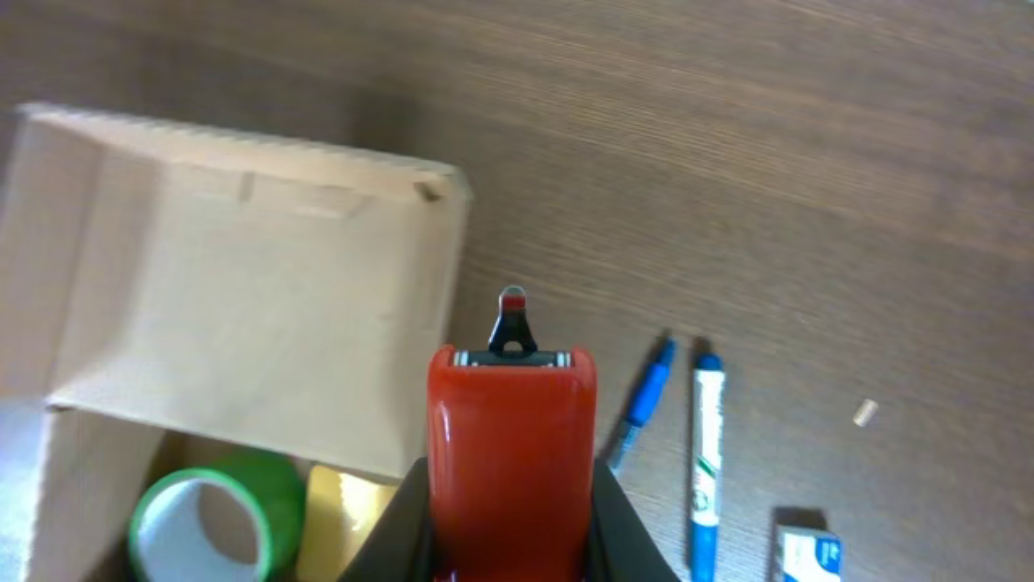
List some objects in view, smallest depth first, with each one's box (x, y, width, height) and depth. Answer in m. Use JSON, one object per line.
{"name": "cardboard box", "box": [0, 105, 470, 475], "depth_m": 0.250}
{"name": "blue pen", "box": [690, 354, 35, 228], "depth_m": 0.311}
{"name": "blue pen", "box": [607, 338, 68, 136], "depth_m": 0.320}
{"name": "green tape roll", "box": [129, 451, 176, 131], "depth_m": 0.329}
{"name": "yellow sponge", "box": [296, 466, 101, 116], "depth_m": 0.330}

